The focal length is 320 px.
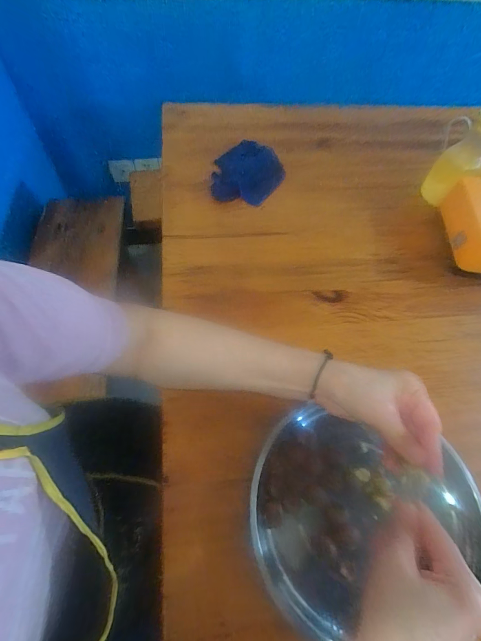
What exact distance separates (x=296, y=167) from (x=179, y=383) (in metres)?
0.491

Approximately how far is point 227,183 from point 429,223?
0.379 m

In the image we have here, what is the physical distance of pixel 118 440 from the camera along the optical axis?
494 millimetres

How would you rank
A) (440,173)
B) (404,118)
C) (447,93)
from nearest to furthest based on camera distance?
1. (440,173)
2. (404,118)
3. (447,93)

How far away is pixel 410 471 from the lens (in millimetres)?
285

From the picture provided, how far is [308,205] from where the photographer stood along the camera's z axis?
57.6 centimetres

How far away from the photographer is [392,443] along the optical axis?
11.56 inches

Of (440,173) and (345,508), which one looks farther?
(440,173)

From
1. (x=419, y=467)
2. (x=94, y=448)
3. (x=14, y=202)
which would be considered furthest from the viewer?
(x=14, y=202)

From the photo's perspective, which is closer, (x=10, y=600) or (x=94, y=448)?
(x=10, y=600)

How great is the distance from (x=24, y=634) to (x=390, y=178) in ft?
2.642

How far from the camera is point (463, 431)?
39.4 centimetres

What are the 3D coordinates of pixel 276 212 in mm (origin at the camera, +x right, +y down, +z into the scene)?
(65, -191, 557)

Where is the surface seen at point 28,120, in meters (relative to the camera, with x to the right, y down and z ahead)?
(-0.672, -0.635, 1.008)

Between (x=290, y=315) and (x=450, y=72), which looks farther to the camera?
(x=450, y=72)

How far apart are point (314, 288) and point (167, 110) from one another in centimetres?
50.7

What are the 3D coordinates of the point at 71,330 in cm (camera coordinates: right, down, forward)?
(-14.5, 0.8, 27.3)

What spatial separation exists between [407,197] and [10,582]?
752mm

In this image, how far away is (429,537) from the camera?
24.9 centimetres

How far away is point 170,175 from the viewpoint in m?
0.582

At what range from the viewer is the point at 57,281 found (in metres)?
0.280

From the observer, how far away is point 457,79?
118.4 cm

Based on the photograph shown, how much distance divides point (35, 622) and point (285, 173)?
26.07 inches
